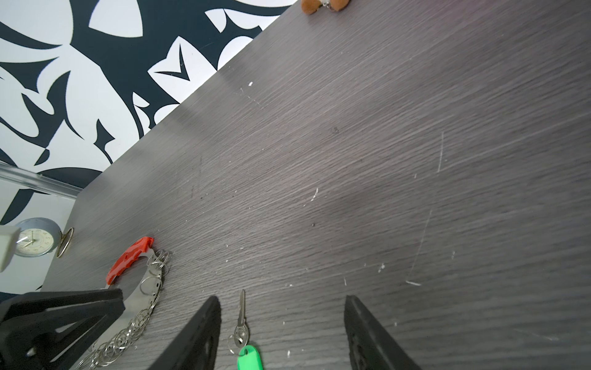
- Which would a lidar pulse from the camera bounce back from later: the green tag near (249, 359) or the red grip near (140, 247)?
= the red grip
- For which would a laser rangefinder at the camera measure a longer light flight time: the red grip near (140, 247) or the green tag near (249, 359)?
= the red grip
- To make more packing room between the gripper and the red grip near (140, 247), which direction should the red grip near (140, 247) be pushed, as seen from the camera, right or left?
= left
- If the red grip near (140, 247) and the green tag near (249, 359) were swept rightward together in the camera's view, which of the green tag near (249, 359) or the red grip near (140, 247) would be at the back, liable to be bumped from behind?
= the red grip
